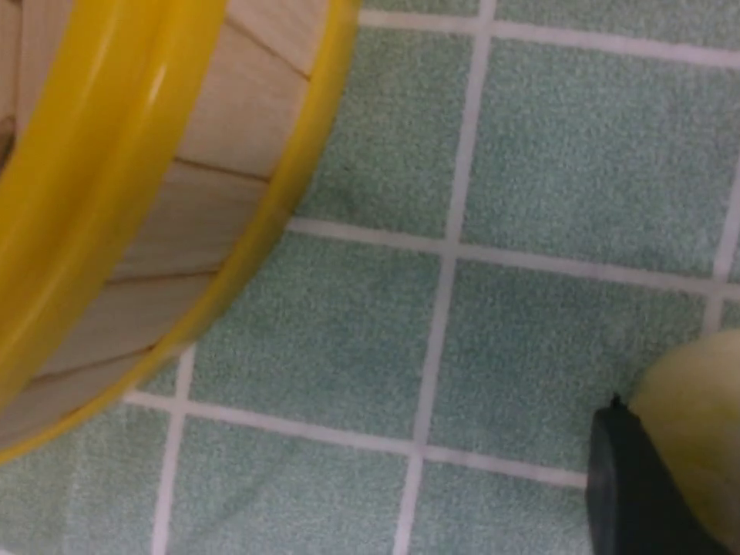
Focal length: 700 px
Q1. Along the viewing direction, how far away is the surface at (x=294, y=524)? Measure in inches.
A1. The surface at (x=294, y=524) sits about 5.6 inches away.

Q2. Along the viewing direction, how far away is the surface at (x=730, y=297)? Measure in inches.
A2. The surface at (x=730, y=297) sits about 4.9 inches away.

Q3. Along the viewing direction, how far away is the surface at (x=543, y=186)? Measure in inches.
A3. The surface at (x=543, y=186) sits about 5.1 inches away.

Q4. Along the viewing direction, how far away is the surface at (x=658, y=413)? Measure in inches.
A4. The surface at (x=658, y=413) sits about 4.9 inches away.

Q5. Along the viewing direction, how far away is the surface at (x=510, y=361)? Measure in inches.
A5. The surface at (x=510, y=361) sits about 5.2 inches away.

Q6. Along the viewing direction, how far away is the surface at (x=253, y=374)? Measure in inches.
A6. The surface at (x=253, y=374) sits about 5.6 inches away.

